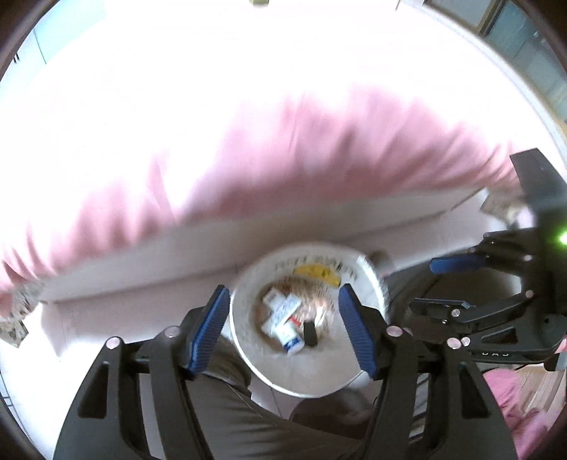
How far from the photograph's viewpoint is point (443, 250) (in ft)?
2.266

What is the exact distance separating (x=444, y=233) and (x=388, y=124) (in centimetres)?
84.1

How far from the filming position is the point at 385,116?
0.348 ft

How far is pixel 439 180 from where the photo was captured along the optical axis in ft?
0.544

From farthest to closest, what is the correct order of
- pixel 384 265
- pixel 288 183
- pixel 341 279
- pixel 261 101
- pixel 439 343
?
pixel 384 265 > pixel 341 279 > pixel 288 183 > pixel 261 101 > pixel 439 343

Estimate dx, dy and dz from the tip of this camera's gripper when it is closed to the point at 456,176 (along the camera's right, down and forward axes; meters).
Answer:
(0.173, -0.094, 0.033)

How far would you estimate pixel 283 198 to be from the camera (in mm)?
125

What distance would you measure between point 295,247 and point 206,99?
289mm

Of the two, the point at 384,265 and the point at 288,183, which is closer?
the point at 288,183

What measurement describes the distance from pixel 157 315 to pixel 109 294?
0.194m

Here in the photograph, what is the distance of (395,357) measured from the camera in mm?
60

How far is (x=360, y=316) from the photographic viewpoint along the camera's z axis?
0.291 feet

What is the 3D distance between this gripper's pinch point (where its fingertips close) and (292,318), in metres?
0.433

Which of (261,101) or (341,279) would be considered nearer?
(261,101)

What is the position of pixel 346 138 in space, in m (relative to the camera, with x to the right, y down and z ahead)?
(0.033, -0.053, 0.107)

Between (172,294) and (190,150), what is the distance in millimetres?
576

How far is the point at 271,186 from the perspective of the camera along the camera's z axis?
0.111 m

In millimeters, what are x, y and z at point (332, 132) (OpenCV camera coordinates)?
(24, -54, 102)

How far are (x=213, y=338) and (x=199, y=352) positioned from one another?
1.7cm

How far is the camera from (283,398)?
0.506m

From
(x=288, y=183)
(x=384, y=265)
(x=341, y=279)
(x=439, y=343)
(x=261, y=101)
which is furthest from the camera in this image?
(x=384, y=265)

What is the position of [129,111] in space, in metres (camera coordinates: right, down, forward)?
(-0.078, -0.062, 0.074)

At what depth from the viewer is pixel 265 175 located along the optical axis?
0.104m

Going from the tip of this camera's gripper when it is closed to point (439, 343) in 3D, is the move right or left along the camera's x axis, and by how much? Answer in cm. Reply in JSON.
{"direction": "right", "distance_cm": 6.5}

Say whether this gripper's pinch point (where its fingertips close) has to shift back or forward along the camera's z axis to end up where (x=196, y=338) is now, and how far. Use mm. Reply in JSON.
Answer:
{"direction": "back", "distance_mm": 57}

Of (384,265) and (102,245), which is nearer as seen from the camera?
(102,245)

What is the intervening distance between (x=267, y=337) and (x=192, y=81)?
529 millimetres
